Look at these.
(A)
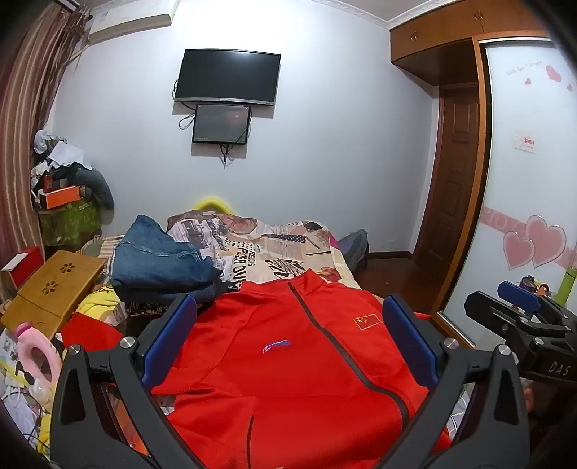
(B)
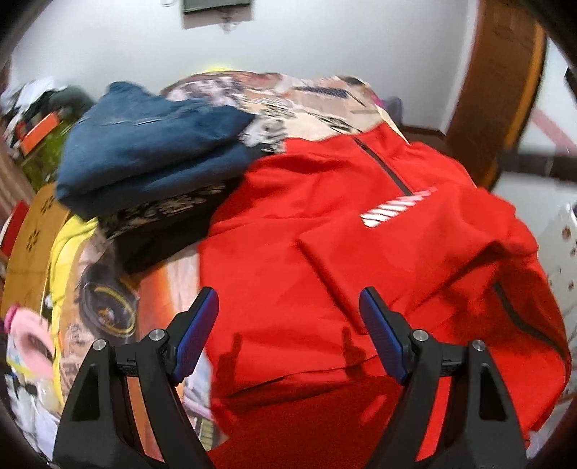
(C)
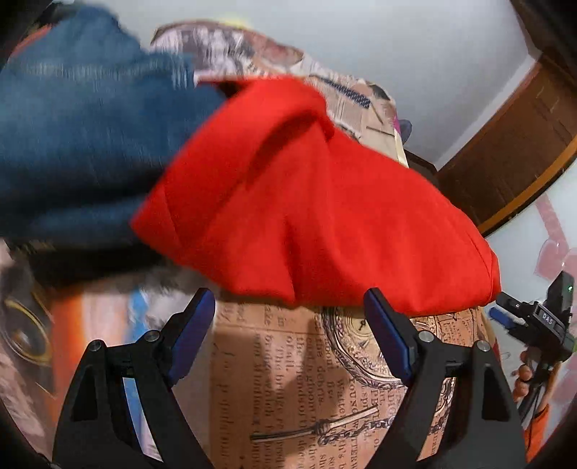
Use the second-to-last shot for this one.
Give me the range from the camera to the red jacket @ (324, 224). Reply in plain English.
The red jacket @ (324, 224) has a depth from the camera of 23.4 cm.
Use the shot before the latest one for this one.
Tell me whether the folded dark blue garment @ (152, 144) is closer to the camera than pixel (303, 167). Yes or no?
yes
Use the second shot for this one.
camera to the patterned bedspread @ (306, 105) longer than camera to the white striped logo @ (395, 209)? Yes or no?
yes
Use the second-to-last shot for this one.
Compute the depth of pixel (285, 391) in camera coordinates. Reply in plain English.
Measured from the camera, pixel (285, 391) is 12.8 cm away.
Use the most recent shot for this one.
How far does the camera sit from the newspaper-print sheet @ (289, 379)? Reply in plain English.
The z-distance from the camera to the newspaper-print sheet @ (289, 379) is 13.6 cm.
